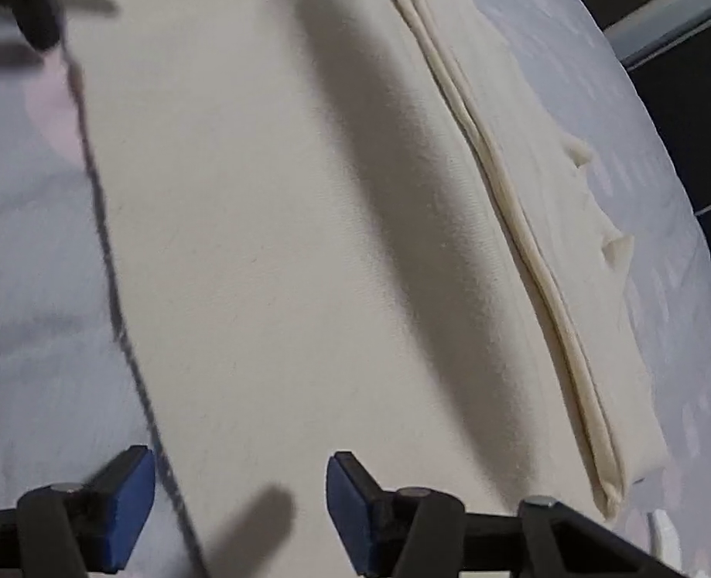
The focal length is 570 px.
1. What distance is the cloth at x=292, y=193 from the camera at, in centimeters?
Close to 23.0 centimeters.
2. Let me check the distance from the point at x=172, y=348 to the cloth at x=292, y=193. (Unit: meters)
Estimated: 0.088 meters.
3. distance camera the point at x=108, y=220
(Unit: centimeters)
That's 17.1 centimeters.
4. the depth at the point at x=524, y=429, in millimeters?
The depth is 252 millimeters.
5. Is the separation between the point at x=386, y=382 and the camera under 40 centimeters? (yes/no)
yes
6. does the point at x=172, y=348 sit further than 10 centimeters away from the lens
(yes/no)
yes
